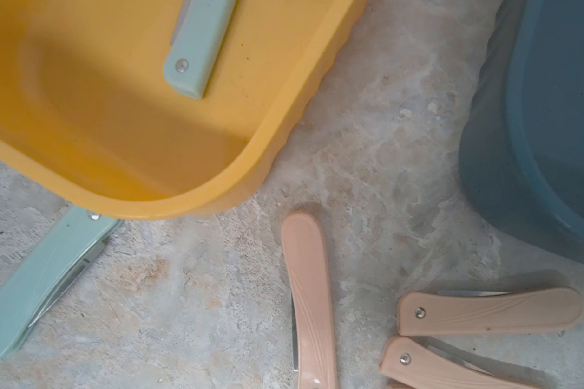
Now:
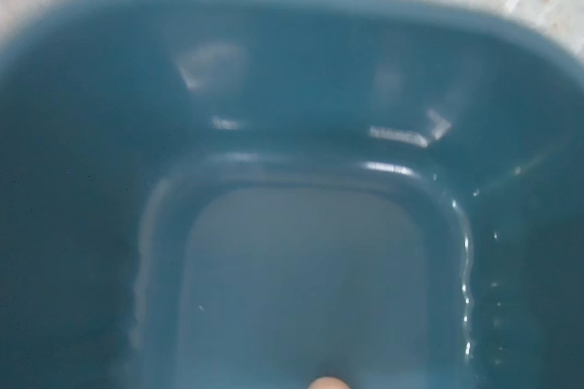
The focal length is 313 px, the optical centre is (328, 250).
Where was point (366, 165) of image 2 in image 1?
out of view
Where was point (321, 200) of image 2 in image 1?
out of view
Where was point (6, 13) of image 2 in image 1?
out of view
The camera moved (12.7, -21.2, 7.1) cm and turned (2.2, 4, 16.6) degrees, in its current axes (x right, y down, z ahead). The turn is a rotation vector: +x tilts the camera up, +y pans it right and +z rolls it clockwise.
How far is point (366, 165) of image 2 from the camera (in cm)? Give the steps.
Match in image 1: out of view, so can't triangulate
Estimated depth ≈ 13.1 cm
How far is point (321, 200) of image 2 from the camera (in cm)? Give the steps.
Match in image 1: out of view, so can't triangulate
Estimated depth ≈ 13.2 cm
